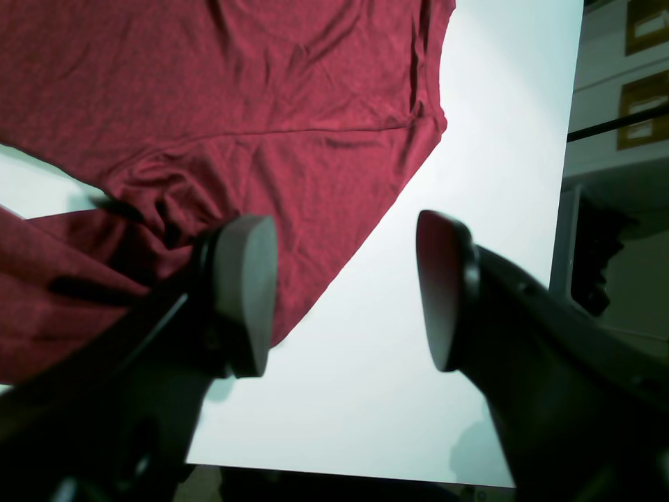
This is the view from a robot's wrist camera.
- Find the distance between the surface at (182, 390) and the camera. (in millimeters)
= 80
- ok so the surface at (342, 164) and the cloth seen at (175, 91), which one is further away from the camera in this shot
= surface at (342, 164)
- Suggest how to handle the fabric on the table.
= Pinch it gently by an edge and lift slowly so it doesn't bunch up.
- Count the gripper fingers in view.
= Two gripper fingers.
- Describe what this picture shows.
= A dark red garment lies partly folded on a white tabletop, with two dark gripper fingers reaching in from the lower corners.
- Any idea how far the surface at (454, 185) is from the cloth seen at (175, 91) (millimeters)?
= 286
